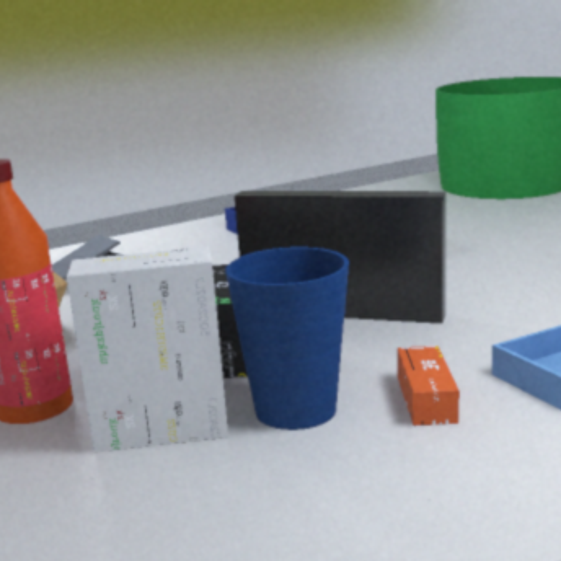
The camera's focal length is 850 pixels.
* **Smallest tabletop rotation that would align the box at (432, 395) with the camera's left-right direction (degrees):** 89
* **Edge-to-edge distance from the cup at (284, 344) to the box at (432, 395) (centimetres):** 4.8
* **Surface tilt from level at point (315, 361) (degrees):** 83
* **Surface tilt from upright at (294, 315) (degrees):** 7
